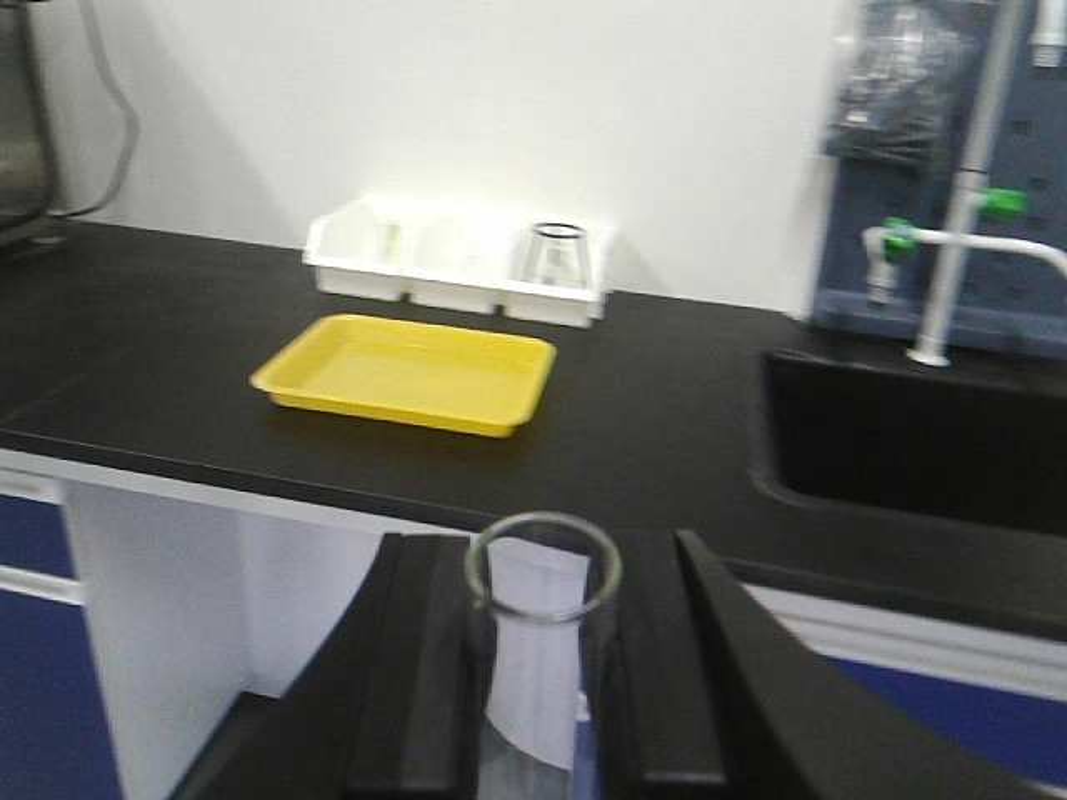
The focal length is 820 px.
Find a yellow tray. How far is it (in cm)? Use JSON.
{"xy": [435, 375], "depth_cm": 107.8}
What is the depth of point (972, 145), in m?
1.13
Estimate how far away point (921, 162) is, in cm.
121.9
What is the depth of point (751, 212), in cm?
136.7
